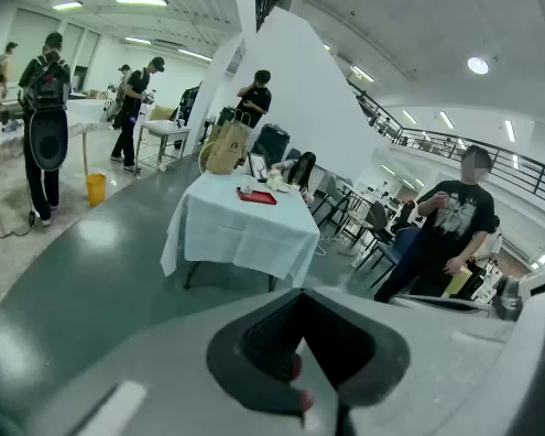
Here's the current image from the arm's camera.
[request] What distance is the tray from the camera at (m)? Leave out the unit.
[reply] 0.85
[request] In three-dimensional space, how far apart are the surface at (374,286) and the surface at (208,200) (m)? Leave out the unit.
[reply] 1.99
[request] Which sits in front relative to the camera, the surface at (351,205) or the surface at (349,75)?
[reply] surface at (351,205)
